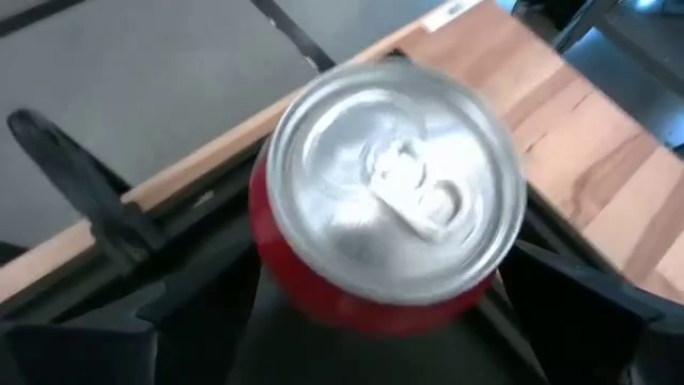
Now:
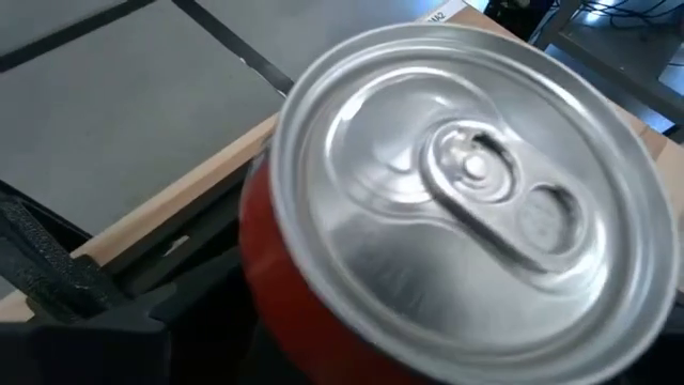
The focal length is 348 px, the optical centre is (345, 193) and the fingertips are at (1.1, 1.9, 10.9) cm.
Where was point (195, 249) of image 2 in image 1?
[216, 206]
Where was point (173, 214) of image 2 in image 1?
[202, 174]
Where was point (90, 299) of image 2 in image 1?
[136, 235]
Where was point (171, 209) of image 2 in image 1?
[201, 169]
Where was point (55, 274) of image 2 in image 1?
[110, 213]
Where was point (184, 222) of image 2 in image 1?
[213, 181]
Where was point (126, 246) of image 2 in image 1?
[164, 197]
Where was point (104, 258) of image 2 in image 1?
[146, 205]
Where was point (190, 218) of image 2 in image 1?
[219, 177]
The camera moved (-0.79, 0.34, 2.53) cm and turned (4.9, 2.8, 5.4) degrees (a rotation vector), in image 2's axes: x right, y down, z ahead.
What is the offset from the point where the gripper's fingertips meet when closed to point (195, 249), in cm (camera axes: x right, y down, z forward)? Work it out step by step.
In image 1: (216, 206)
Lens distortion: small
Without the rotation = (216, 206) rotated by (-4.9, -2.8, -5.4) degrees = (198, 250)
Parallax in x = 198 − 195 = 3 px, too small to triangulate
Depth ≈ 14.1 cm
Right of the camera = (x − centre x) × depth ÷ focal length = (195 − 345) × 14.1 ÷ 348 = -6.1 cm
Down from the camera = (y − centre y) × depth ÷ focal length = (249 − 193) × 14.1 ÷ 348 = 2.3 cm
Offset = (right, down, depth) − fingertips = (-6.1, 2.3, 14.1) − (1.1, 1.9, 10.9) = (-7.2, 0.4, 3.2) cm
If I closed now, would that point be between the fingertips? no
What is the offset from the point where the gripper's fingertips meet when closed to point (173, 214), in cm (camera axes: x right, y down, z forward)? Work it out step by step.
In image 1: (202, 174)
Lens distortion: small
Without the rotation = (202, 174) rotated by (-4.9, -2.8, -5.4) degrees = (182, 218)
Parallax in x = 182 − 173 = 9 px, too small to triangulate
Depth ≈ 15.3 cm
Right of the camera = (x − centre x) × depth ÷ focal length = (173 − 345) × 15.3 ÷ 348 = -7.6 cm
Down from the camera = (y − centre y) × depth ÷ focal length = (214 − 193) × 15.3 ÷ 348 = 0.9 cm
Offset = (right, down, depth) − fingertips = (-7.6, 0.9, 15.3) − (1.1, 1.9, 10.9) = (-8.7, -1.0, 4.4) cm
If I closed now, would that point be between the fingertips? no
